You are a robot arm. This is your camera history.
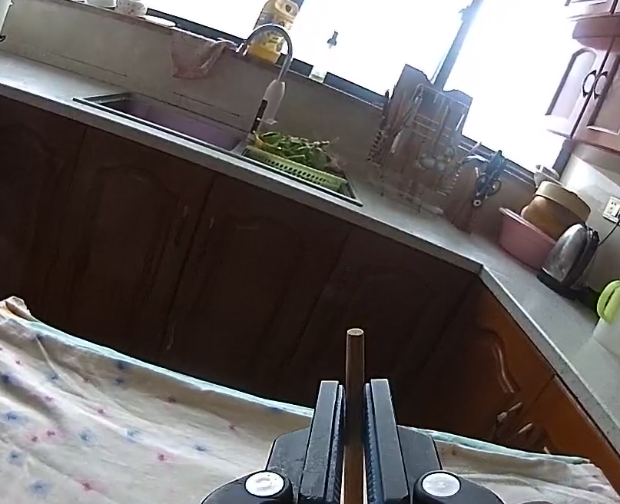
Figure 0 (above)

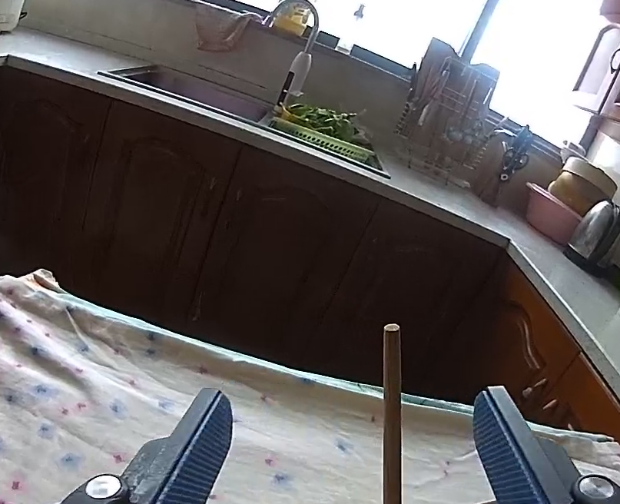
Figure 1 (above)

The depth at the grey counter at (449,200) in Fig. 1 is 1.24 m.
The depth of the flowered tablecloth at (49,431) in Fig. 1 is 0.28 m.
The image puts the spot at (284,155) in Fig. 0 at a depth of 1.26 m.
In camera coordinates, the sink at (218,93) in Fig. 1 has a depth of 1.45 m.
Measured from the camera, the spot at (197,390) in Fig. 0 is 0.41 m away.
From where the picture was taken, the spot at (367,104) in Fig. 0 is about 1.57 m away.
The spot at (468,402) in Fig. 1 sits 1.07 m from the camera.
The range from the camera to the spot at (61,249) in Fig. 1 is 1.21 m.
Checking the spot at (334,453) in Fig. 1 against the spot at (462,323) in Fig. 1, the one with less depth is the spot at (334,453) in Fig. 1.
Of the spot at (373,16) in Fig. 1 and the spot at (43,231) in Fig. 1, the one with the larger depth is the spot at (373,16) in Fig. 1.
